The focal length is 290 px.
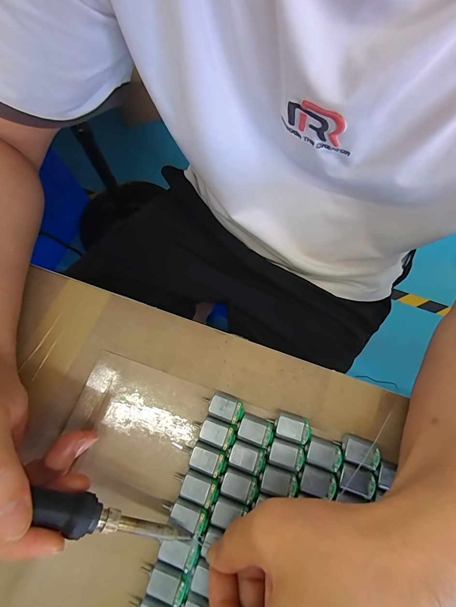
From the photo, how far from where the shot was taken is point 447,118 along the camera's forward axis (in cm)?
18.5

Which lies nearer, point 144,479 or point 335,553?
point 335,553

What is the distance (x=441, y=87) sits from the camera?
0.171 m

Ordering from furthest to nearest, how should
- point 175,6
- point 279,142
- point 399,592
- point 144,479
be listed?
point 279,142 > point 144,479 > point 175,6 > point 399,592

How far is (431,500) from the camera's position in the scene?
143 mm

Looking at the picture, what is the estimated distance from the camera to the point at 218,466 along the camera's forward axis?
21.2 cm

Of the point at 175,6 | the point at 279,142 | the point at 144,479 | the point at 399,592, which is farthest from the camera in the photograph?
the point at 279,142

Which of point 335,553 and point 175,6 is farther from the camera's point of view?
point 175,6

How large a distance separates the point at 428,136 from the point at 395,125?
24mm

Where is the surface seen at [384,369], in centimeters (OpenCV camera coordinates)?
(57.4, 24.2, 105.5)

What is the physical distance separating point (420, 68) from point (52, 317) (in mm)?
319

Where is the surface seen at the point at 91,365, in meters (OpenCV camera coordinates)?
(-0.118, 0.054, 0.248)

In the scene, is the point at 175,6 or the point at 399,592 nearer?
the point at 399,592

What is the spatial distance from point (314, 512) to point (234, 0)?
0.968 feet

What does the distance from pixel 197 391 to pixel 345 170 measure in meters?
0.230

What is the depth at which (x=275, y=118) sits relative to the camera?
240 millimetres

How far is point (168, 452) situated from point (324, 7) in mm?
305

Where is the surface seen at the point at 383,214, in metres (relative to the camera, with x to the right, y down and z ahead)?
(0.158, -0.091, 0.292)

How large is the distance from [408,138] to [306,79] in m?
0.085

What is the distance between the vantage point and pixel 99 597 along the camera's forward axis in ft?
0.651

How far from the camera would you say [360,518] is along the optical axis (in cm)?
14.2

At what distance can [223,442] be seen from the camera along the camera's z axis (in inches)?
8.55

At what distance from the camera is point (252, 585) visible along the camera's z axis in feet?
0.564
